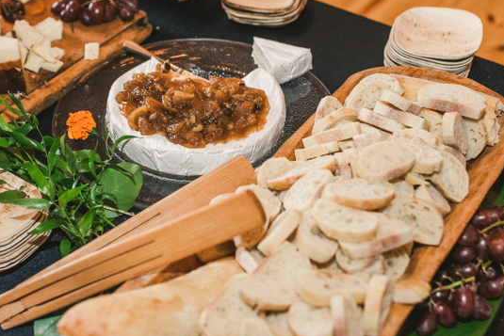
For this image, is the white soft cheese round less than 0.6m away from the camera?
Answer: No.
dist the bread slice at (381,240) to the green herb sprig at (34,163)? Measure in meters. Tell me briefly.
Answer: 0.378m or so.
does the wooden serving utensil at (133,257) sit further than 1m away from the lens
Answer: No.
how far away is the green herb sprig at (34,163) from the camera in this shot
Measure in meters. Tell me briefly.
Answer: Approximately 0.885m.
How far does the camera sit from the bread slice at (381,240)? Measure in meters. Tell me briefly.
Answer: Looks like 0.703m.
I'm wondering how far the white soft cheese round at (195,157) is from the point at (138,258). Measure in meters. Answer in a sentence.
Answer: I'd say 0.206m.
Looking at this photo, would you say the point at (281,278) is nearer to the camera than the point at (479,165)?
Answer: Yes.
